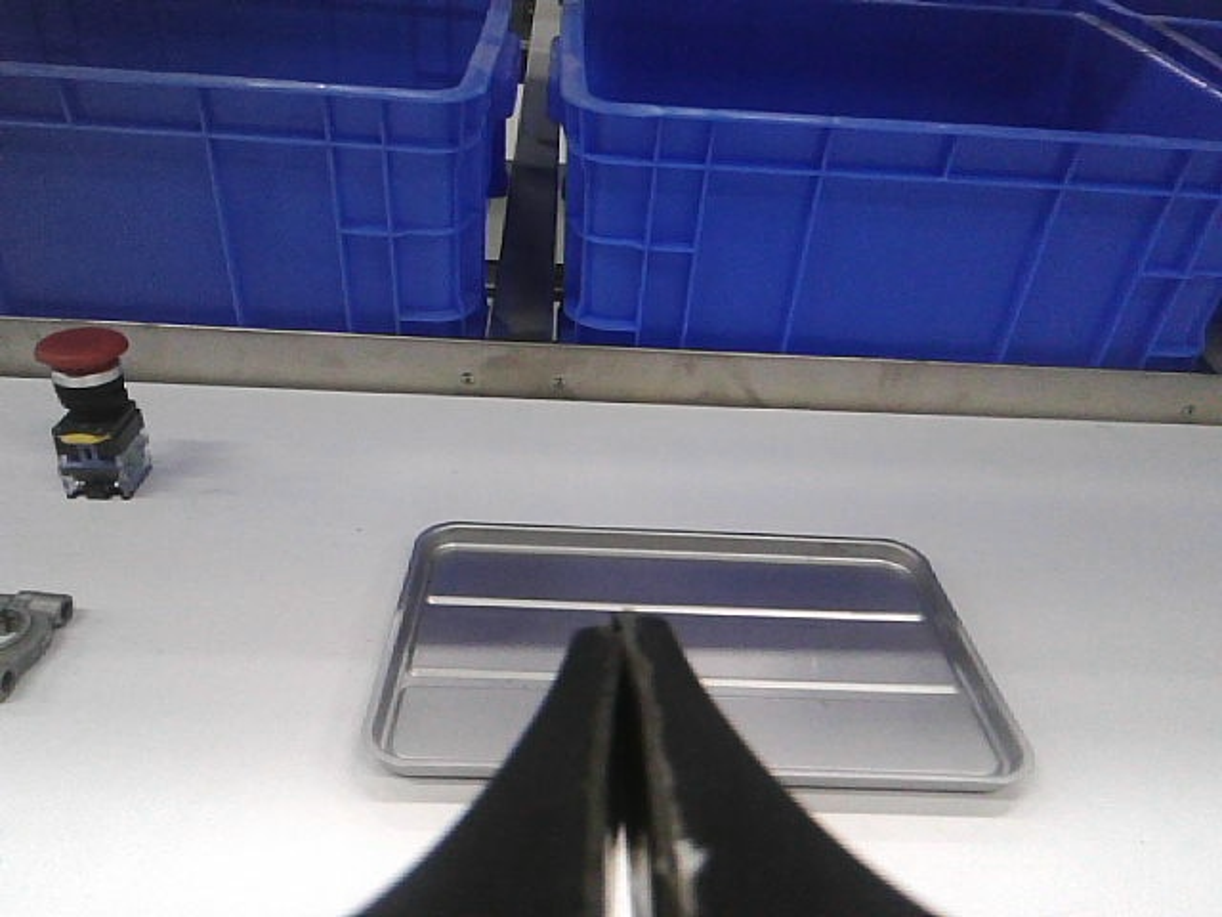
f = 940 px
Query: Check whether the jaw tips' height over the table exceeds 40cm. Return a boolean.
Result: false
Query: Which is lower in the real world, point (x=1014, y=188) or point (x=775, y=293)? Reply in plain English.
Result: Of point (x=1014, y=188) and point (x=775, y=293), point (x=775, y=293) is lower.
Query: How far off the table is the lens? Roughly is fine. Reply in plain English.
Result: The camera is 26cm above the table.
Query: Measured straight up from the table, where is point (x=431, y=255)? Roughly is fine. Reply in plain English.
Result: Relative to the table, the height of point (x=431, y=255) is 9cm.
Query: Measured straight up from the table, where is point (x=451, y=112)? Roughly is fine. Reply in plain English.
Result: Point (x=451, y=112) is 17cm above the table.
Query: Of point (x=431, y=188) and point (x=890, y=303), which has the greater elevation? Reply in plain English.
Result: Of point (x=431, y=188) and point (x=890, y=303), point (x=431, y=188) is higher.
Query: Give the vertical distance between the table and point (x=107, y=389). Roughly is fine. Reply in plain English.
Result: Relative to the table, the height of point (x=107, y=389) is 6cm.
